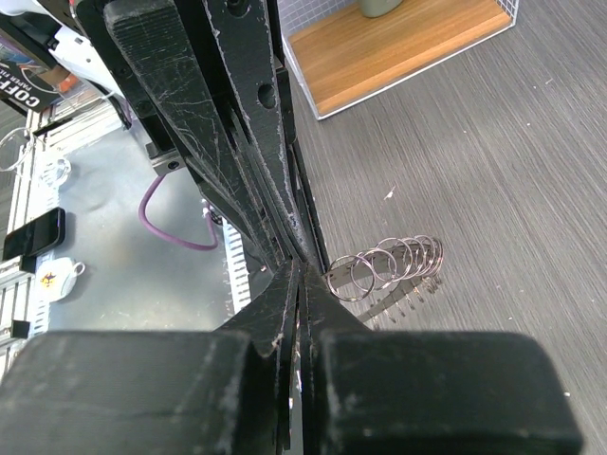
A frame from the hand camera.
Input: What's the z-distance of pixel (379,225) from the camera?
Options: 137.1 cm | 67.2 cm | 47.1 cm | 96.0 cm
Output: 47.1 cm
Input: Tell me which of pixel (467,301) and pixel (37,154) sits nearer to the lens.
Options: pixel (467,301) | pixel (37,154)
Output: pixel (467,301)
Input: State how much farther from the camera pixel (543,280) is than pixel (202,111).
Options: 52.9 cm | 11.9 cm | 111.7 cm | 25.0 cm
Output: 25.0 cm
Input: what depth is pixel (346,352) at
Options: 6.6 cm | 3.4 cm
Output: 3.4 cm
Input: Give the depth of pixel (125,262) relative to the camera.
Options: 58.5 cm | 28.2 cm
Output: 58.5 cm
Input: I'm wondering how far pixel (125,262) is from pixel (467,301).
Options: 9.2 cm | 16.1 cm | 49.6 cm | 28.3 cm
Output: 49.6 cm
